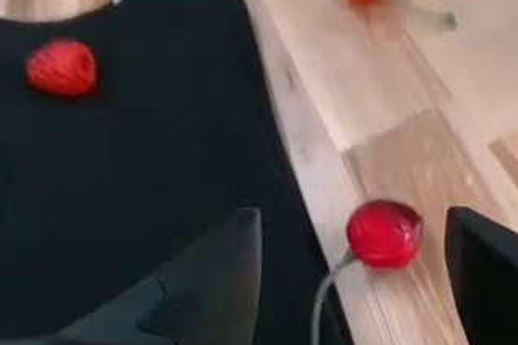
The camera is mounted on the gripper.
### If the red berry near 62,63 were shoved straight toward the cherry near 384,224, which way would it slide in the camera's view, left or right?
Right.

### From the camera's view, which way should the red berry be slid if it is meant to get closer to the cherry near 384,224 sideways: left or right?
Right.

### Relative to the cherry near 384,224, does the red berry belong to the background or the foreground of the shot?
The background.

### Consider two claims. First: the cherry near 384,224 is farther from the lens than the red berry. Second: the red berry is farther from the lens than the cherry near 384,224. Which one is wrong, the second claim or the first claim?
The first claim.

